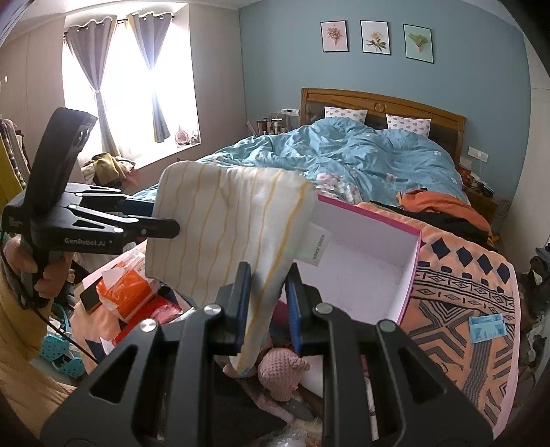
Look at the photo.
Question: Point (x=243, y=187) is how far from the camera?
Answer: About 14.6 cm.

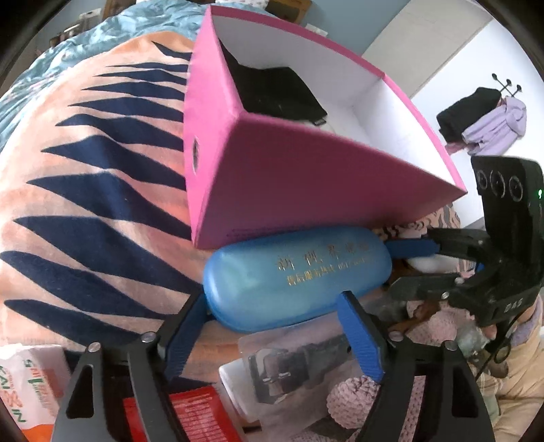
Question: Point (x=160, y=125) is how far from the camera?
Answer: About 14.3 cm.

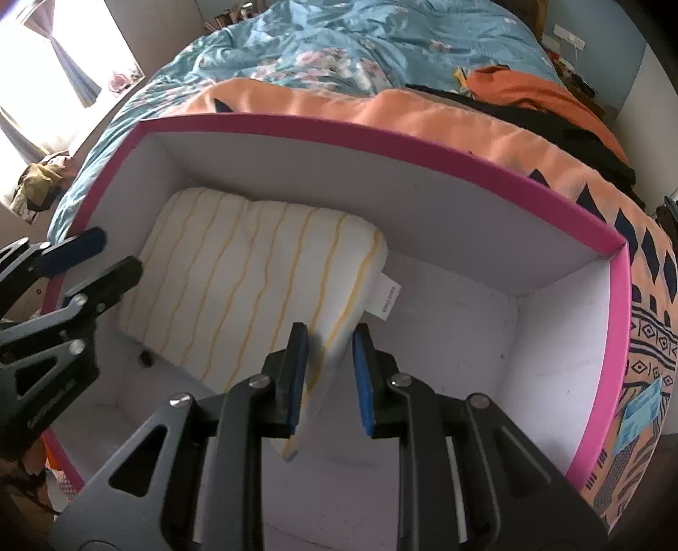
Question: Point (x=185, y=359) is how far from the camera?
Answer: About 14.4 cm.

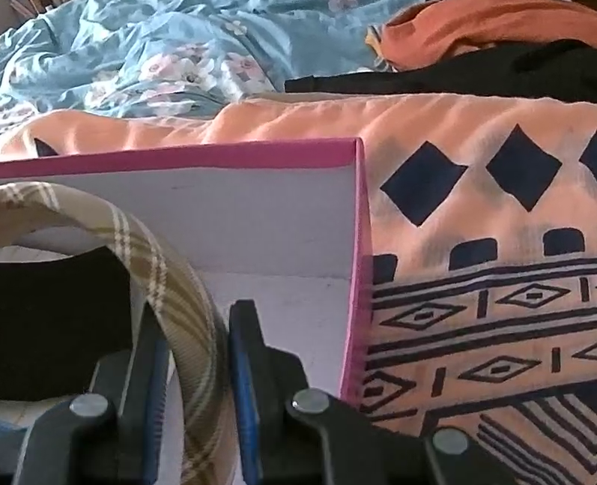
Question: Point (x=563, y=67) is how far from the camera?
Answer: About 44.0 cm.

